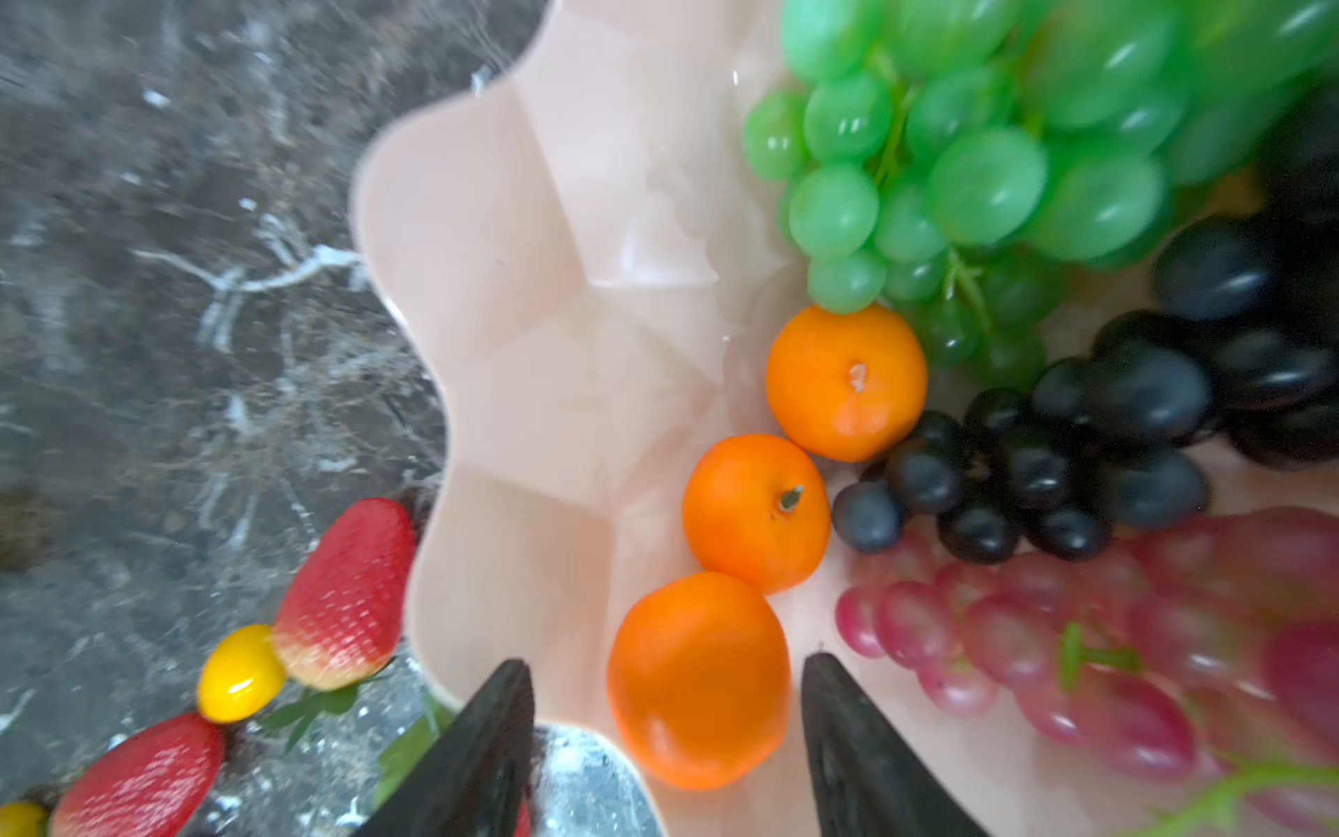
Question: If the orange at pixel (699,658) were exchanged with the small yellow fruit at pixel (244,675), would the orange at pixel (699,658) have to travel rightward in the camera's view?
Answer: no

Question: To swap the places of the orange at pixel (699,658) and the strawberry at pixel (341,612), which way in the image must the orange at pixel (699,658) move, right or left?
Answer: left

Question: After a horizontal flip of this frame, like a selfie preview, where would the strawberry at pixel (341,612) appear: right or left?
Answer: right

